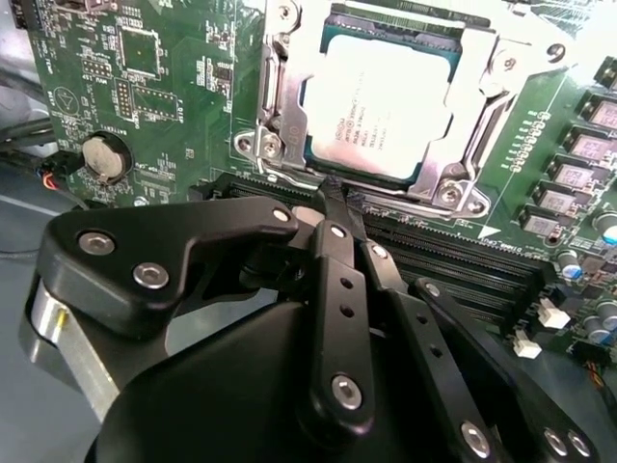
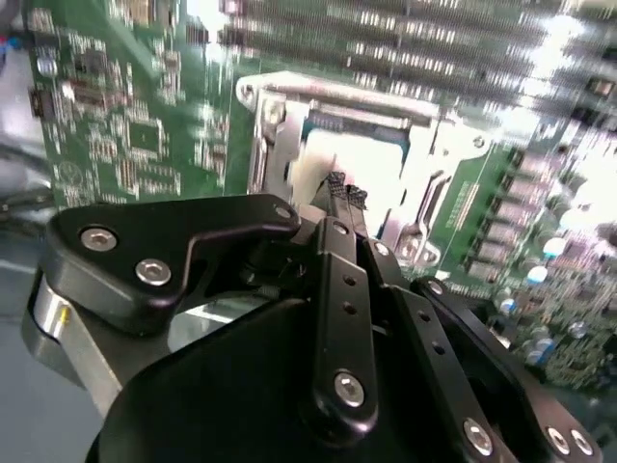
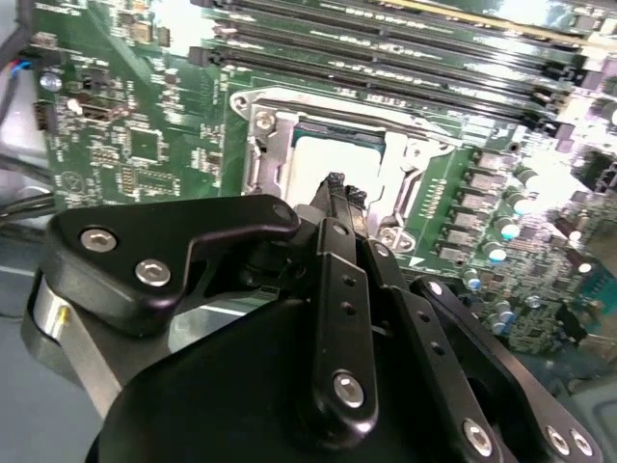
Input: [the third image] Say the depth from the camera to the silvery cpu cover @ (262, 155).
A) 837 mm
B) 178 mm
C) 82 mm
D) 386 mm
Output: B
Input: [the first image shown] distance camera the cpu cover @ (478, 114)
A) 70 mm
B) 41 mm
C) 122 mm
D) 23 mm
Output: C
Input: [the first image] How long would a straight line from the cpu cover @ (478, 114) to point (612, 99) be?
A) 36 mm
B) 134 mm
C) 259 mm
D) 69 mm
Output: A
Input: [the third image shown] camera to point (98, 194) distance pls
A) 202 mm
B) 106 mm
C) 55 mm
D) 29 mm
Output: A
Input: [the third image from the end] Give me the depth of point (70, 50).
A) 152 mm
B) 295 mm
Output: A
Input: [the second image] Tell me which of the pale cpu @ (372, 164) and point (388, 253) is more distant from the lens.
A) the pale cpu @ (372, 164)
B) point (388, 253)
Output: A
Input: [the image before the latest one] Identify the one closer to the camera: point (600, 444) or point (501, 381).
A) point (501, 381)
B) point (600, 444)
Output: A
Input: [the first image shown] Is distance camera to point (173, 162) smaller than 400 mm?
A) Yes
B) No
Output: A
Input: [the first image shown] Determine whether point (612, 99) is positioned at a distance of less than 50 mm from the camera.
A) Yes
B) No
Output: B
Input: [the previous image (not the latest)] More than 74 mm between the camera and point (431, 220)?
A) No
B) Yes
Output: B
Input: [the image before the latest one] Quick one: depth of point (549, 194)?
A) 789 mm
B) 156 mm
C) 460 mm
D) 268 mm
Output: B
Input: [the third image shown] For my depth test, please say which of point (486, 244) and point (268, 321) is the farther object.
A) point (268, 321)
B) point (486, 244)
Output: B
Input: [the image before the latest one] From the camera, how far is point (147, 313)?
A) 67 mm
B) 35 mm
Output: A
